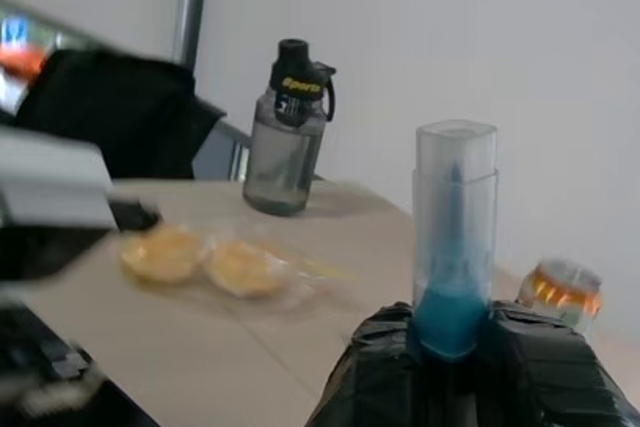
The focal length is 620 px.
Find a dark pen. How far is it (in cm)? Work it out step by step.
Pixel: (455, 234)
Opposite edges: (453, 360), (457, 121)
Apparent span = sqrt((457 - 453)**2 + (360 - 121)**2) = 239 px
True span ~ 3.3 cm
Depth = focal length * true span / apparent span = 620 * 3.3 / 239 = 8.6 cm
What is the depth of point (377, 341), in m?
0.08
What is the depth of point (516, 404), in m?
0.07
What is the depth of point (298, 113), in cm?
69.0
